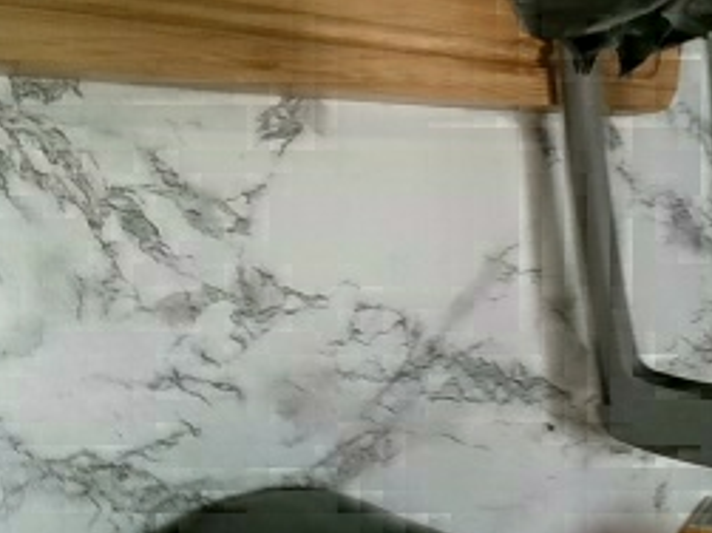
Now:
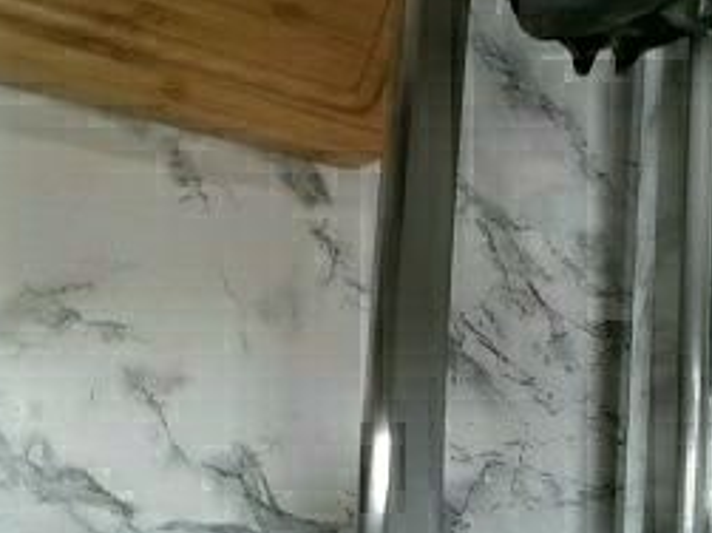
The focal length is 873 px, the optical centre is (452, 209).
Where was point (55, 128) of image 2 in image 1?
[475, 131]
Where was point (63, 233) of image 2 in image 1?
[495, 210]
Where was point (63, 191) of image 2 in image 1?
[489, 178]
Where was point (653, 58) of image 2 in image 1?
out of view
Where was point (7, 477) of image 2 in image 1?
[501, 391]
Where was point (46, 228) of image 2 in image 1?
[486, 209]
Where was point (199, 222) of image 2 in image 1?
[561, 180]
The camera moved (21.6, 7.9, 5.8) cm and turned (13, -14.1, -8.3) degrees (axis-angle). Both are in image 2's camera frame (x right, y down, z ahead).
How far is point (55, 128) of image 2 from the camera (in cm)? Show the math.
Match in image 1: (475, 131)
Lens distortion: small
With the camera's turn undone = (475, 131) rotated by (-13, 14.1, 8.3) degrees = (694, 352)
Shift in x = 694 - 55 = 639 px
Pixels from centre = 694 - 452 = 242 px
Depth = (focal length * move right - pixels from centre * move ahead) / shift = (873 * 21.6 - 242 * 5.8) / 639 = (18856.8 - 1403.6) / 639 = 17453.2 / 639 = 27.3 cm
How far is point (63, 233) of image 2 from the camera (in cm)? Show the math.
Match in image 1: (495, 210)
Lens distortion: small
With the camera's turn undone = (495, 210) rotated by (-13, 14.1, 8.3) degrees = (706, 440)
Shift in x = 706 - 63 = 643 px
Pixels from centre = 706 - 452 = 254 px
Depth = (focal length * move right - pixels from centre * move ahead) / shift = (873 * 21.6 - 254 * 5.8) / 643 = (18856.8 - 1473.2) / 643 = 17383.6 / 643 = 27.0 cm
